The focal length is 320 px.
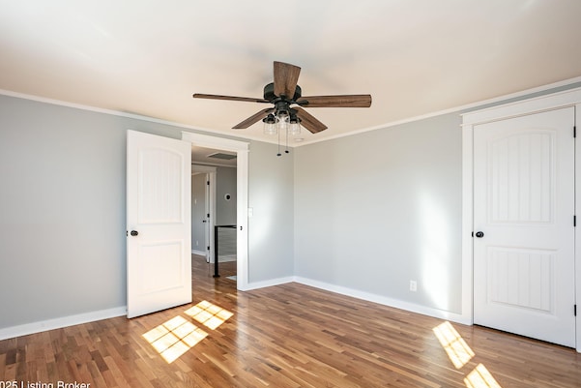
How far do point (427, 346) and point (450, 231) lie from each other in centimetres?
130

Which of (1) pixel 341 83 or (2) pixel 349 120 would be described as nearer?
(1) pixel 341 83

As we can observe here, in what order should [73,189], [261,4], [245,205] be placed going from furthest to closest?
[245,205], [73,189], [261,4]

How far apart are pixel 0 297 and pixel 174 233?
167 centimetres

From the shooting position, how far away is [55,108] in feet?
10.8

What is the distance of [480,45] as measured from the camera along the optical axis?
2.19 metres

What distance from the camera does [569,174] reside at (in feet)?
9.02

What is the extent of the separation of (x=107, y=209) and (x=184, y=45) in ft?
7.47

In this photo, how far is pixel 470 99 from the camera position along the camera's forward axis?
320cm

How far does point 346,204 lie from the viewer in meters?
4.56

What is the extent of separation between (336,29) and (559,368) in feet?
9.74

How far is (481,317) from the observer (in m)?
3.26

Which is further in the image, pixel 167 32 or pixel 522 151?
pixel 522 151

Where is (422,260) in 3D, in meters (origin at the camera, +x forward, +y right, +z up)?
(3.73, 1.56, -0.79)

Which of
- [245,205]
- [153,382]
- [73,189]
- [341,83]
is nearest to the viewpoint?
[153,382]

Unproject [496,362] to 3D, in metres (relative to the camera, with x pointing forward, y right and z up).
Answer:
(2.50, 1.64, -1.34)

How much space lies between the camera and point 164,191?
386 centimetres

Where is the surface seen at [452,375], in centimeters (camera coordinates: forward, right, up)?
(231, 119, -134)

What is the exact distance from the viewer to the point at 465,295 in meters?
3.35

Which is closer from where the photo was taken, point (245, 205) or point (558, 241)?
point (558, 241)

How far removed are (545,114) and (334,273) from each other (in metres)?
3.11

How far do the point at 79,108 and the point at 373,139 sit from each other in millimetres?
3486

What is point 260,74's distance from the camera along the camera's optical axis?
2.62m
